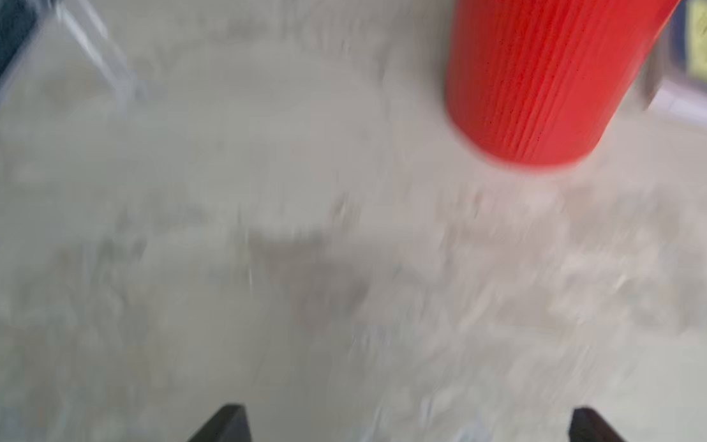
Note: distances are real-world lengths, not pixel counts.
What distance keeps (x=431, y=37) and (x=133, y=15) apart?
0.796 feet

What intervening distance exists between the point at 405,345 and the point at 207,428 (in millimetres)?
129

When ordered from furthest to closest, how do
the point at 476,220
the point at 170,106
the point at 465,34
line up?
the point at 170,106 → the point at 476,220 → the point at 465,34

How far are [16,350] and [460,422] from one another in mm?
213

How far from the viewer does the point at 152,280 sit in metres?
0.245

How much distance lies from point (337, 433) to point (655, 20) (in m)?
0.221

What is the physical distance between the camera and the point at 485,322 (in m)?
0.210

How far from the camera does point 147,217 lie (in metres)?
0.265

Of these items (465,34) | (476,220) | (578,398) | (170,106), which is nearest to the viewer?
(578,398)

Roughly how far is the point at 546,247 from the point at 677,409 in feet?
0.291

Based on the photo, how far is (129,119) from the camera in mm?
306

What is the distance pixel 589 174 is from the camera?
0.787ft

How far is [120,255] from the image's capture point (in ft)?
0.835

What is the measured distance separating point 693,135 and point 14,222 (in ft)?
1.350

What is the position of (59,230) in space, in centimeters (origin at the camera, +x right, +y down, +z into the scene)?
(-16.2, 0.3, 26.8)

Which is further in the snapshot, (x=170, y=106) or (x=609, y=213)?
(x=170, y=106)

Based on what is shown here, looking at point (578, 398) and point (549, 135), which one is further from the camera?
point (549, 135)

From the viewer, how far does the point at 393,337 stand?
213mm

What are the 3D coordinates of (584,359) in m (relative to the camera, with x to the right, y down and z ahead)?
(0.110, 0.062, 0.195)

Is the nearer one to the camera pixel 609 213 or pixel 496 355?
pixel 496 355

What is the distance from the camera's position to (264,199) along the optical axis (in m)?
0.261

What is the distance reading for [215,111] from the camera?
301 mm

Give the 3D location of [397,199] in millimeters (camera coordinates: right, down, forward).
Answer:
(26, -12, 249)
